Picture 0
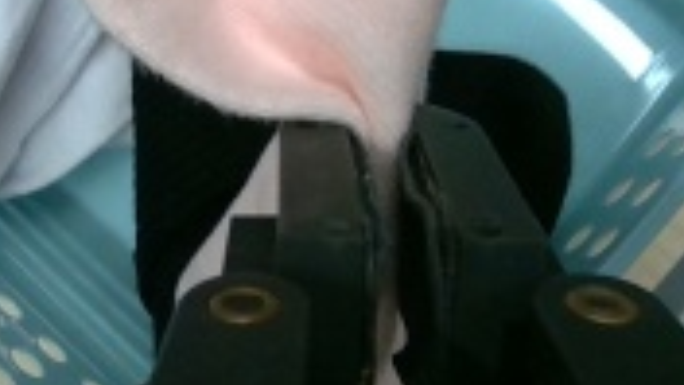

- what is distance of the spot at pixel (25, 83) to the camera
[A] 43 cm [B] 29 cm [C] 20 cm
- [C]
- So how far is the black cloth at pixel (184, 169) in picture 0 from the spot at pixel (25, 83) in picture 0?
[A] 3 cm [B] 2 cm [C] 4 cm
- [C]
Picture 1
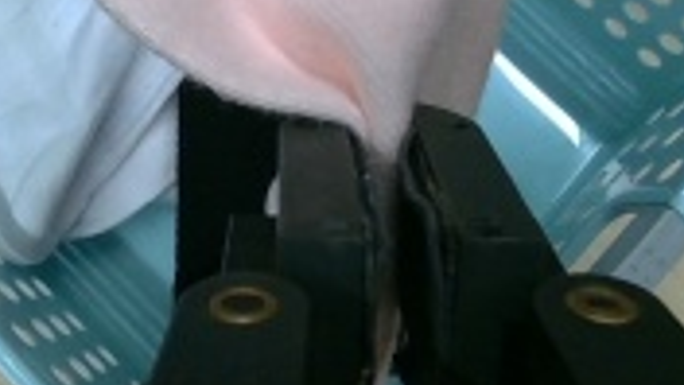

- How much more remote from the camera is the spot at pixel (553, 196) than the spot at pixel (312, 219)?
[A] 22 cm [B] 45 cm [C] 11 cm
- [A]
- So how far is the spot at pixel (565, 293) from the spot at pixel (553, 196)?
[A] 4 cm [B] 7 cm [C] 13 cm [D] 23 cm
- [D]
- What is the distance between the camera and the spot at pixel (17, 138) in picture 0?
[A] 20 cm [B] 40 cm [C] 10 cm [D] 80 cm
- [A]
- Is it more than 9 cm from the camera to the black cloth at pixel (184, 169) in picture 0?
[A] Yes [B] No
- [A]
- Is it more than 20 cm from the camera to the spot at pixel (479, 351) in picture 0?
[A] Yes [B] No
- [B]
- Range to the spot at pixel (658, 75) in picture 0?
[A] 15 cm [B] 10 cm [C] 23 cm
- [C]
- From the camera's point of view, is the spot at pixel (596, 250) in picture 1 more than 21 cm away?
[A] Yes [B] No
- [A]
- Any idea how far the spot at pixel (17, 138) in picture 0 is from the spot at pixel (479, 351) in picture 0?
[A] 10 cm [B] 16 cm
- [B]
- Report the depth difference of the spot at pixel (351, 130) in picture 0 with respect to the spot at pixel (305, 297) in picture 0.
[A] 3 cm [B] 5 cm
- [A]
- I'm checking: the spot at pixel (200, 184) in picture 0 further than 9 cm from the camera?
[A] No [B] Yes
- [B]
